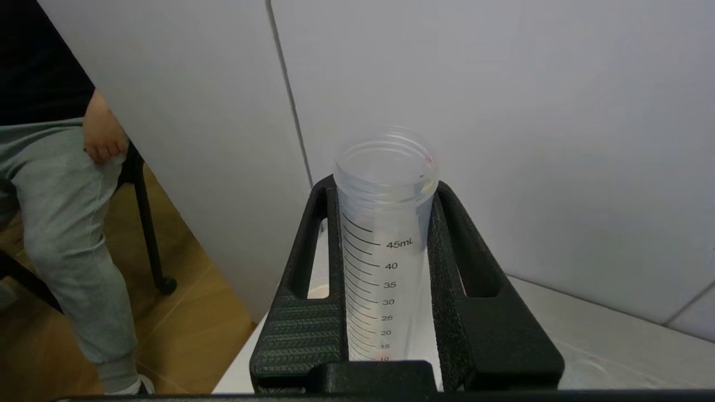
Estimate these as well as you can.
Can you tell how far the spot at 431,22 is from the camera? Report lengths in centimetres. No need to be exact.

27 cm.

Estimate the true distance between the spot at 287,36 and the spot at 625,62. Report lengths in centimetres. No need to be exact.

27 cm.

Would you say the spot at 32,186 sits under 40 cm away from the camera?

No.

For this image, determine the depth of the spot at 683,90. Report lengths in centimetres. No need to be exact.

23 cm.

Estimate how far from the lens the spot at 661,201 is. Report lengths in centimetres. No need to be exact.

29 cm.

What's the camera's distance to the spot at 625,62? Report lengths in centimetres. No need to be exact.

24 cm.

